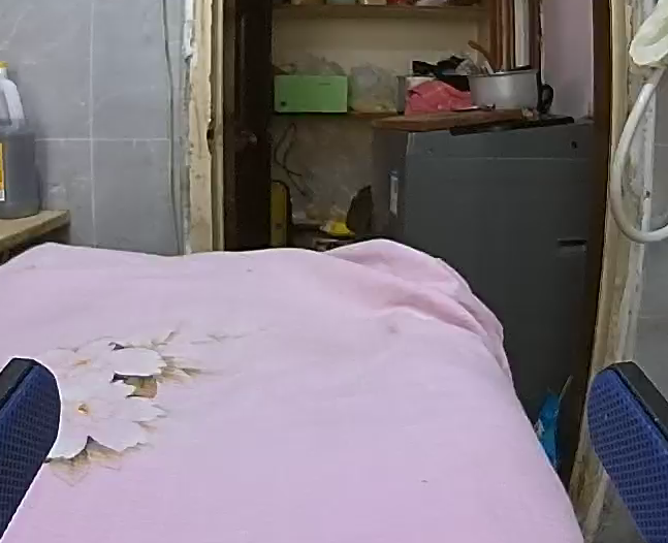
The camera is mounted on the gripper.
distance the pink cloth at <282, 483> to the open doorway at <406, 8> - 2.1m
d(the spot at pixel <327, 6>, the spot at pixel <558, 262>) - 1.3m
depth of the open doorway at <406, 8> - 2.1m
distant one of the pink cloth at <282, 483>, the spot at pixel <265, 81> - The spot at pixel <265, 81>
